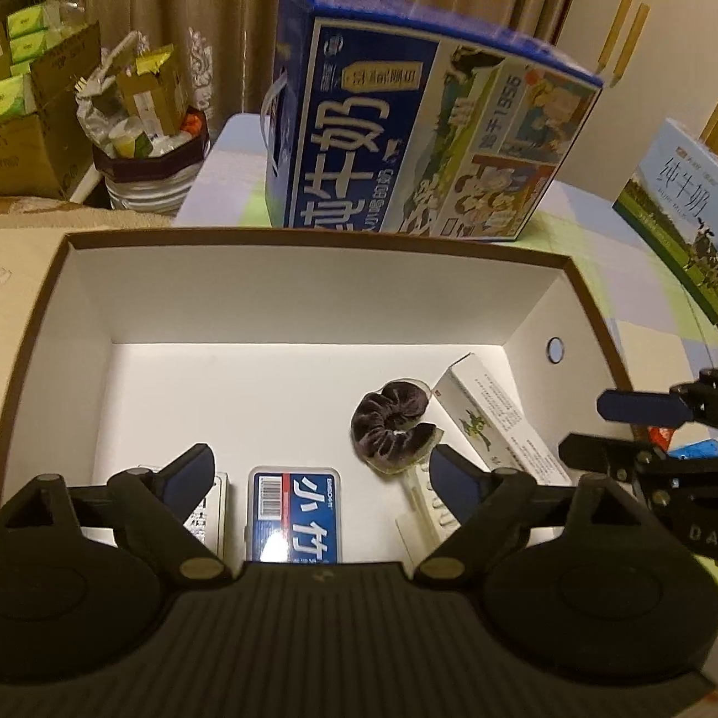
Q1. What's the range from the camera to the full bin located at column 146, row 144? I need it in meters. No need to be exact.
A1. 0.81 m

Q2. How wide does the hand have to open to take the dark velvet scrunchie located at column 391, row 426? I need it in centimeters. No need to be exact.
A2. 5 cm

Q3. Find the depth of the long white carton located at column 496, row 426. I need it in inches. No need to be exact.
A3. 10 in

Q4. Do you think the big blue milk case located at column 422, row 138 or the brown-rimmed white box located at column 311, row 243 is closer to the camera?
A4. the brown-rimmed white box

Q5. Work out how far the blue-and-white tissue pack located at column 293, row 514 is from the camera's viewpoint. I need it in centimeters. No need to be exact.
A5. 22 cm

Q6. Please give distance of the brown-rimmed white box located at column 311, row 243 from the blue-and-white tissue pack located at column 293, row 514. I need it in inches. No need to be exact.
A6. 6 in

